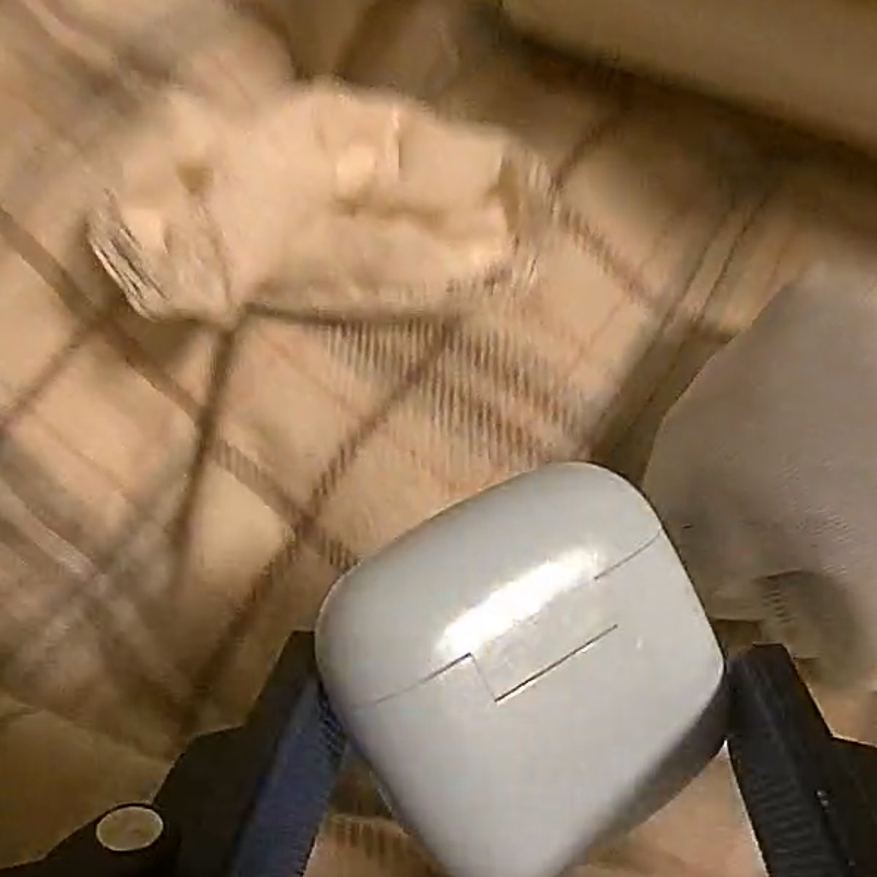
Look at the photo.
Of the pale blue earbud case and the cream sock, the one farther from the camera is the cream sock.
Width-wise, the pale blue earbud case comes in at 4.4 centimetres.
